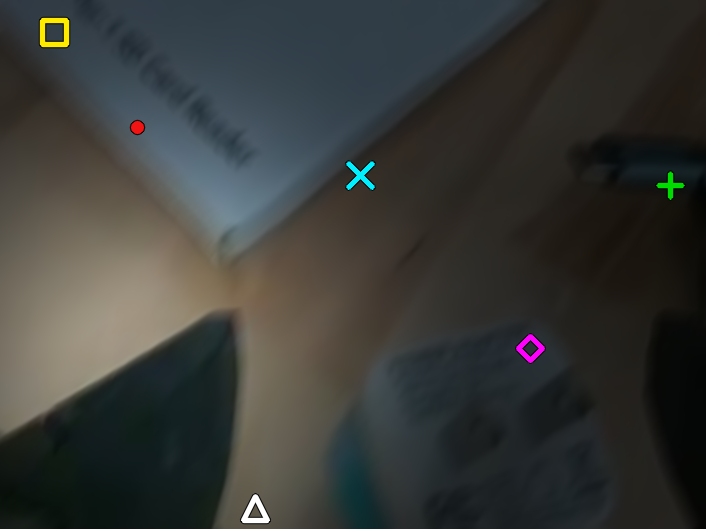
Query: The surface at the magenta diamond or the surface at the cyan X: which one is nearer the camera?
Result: the surface at the magenta diamond
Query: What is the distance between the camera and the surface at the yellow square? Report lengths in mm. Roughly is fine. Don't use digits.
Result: one hundred fifty-nine millimetres
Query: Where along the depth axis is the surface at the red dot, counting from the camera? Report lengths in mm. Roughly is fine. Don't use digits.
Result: one hundred fifty-three millimetres
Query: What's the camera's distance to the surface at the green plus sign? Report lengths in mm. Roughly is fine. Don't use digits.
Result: one hundred fifty-nine millimetres
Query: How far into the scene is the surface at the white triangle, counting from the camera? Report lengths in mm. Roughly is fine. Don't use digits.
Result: one hundred forty millimetres
